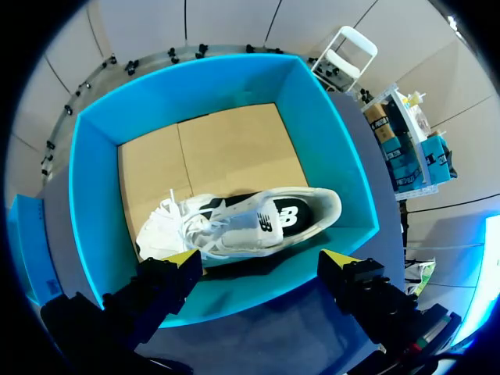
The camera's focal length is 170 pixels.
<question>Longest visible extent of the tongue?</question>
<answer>Approx. 7cm</answer>
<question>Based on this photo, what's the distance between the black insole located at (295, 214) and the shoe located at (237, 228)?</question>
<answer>Approx. 11cm</answer>
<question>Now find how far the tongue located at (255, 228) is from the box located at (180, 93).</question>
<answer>Approx. 23cm</answer>
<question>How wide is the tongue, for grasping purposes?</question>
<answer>Approx. 4cm</answer>
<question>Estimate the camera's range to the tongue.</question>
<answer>Approx. 18cm</answer>
